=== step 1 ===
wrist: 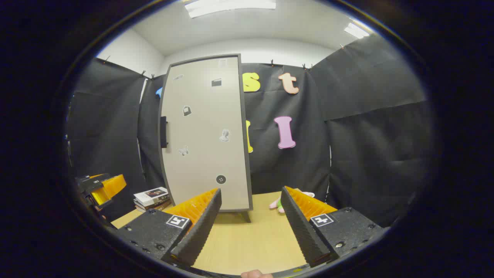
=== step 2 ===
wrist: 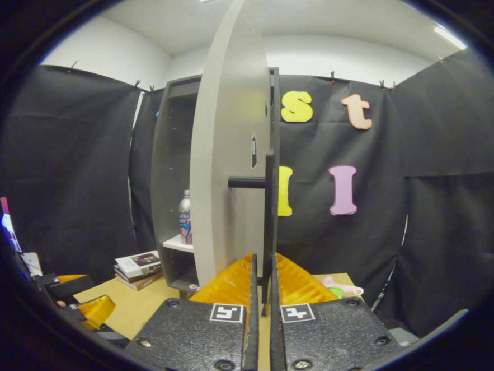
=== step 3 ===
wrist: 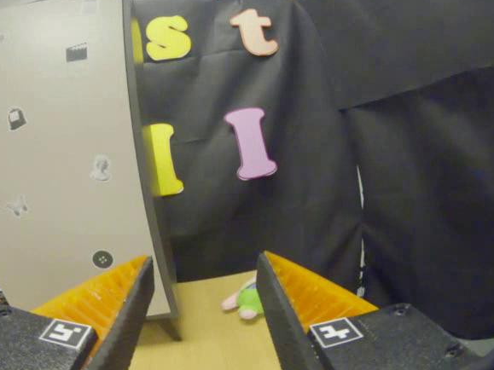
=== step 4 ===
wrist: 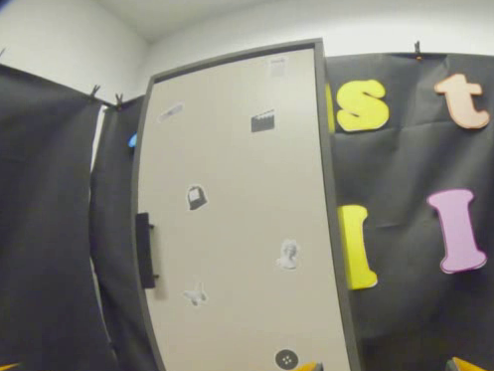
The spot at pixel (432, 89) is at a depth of 109.5 cm.
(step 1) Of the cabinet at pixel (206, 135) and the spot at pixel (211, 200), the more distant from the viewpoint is the cabinet at pixel (206, 135).
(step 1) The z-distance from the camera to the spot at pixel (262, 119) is 111.0 cm.
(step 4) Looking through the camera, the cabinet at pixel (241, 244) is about 53.0 cm away.
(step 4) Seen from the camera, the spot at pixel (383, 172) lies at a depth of 108.8 cm.
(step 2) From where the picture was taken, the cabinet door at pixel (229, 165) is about 20.1 cm away.
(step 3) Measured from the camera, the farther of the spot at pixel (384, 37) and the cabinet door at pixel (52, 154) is the spot at pixel (384, 37).
